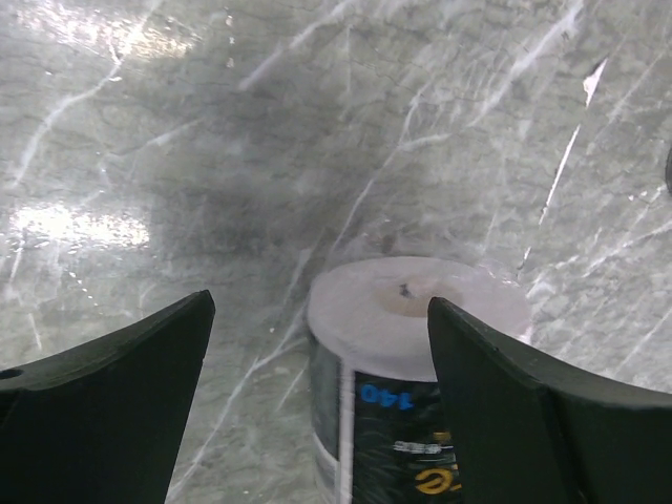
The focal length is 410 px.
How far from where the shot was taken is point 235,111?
0.603 feet

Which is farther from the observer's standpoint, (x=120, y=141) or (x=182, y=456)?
(x=182, y=456)

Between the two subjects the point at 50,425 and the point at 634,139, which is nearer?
the point at 50,425

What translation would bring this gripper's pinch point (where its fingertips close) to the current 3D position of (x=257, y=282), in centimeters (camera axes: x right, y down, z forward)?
(-3.5, -0.3, 6.9)

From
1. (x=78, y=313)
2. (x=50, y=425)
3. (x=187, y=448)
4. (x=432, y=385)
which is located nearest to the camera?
(x=50, y=425)

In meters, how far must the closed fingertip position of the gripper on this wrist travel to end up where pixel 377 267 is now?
0.083

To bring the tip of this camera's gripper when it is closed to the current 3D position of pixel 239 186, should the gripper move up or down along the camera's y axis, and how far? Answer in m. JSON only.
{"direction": "up", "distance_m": 0.050}

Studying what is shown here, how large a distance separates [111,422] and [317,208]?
146 mm

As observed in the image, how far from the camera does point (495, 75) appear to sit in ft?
0.699

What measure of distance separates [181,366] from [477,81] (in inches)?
7.63

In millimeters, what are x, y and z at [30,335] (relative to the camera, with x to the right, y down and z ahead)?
(-145, 39, 194)

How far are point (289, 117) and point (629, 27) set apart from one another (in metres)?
0.198

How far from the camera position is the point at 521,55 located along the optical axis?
213 millimetres

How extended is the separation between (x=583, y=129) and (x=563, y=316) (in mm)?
134

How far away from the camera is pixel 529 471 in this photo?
0.072 meters

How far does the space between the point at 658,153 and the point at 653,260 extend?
85mm

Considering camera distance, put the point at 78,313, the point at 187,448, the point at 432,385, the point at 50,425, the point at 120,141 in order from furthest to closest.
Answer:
the point at 187,448 → the point at 78,313 → the point at 120,141 → the point at 432,385 → the point at 50,425

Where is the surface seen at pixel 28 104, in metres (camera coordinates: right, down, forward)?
(-0.121, -0.059, 0.161)

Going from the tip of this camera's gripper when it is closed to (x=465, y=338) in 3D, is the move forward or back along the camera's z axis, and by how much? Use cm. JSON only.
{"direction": "back", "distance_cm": 4.4}

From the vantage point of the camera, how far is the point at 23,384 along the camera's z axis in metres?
0.066

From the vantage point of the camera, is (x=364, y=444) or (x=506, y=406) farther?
(x=364, y=444)

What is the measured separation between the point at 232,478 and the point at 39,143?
0.221m

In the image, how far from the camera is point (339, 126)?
0.200 meters

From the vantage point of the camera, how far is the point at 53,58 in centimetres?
15.7

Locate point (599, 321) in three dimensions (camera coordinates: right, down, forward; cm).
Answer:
(20.3, 5.2, 31.3)

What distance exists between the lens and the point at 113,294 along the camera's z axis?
198mm

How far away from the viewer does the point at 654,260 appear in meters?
0.306
